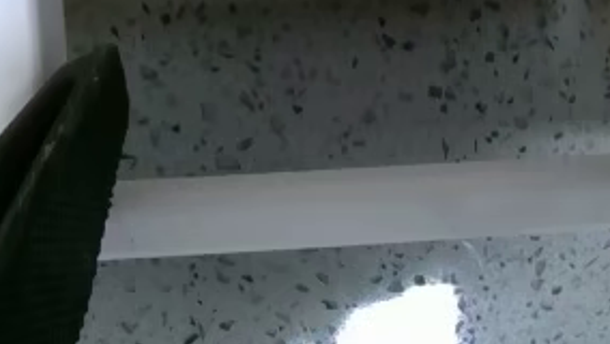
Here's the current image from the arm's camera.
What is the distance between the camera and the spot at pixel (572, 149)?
~16.5cm
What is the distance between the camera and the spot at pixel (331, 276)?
~16.8cm
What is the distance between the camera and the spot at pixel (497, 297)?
~17.0cm
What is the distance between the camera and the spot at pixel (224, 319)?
~16.9cm
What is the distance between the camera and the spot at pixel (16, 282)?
~8.0cm
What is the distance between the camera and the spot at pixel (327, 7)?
~15.7cm
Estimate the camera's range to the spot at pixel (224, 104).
~16.0cm
